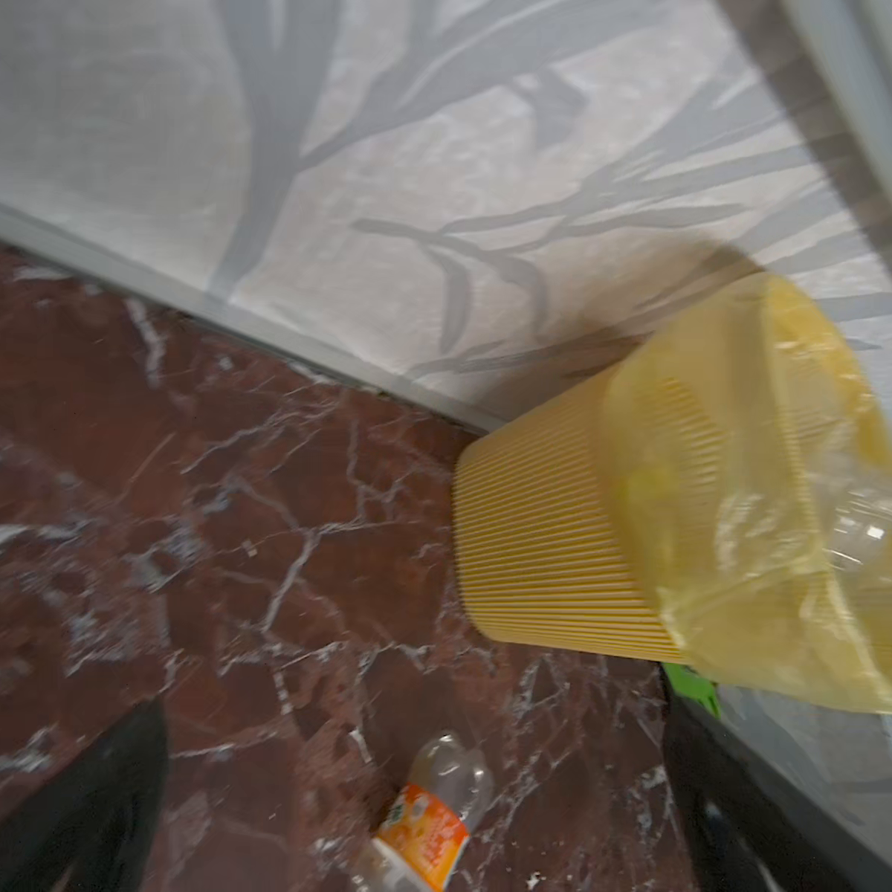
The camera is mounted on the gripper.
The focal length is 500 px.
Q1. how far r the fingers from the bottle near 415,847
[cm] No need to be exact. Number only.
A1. 33

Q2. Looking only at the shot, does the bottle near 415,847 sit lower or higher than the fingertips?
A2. lower

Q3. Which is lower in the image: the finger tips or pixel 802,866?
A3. pixel 802,866

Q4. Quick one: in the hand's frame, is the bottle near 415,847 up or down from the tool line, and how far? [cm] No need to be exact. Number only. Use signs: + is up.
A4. -30

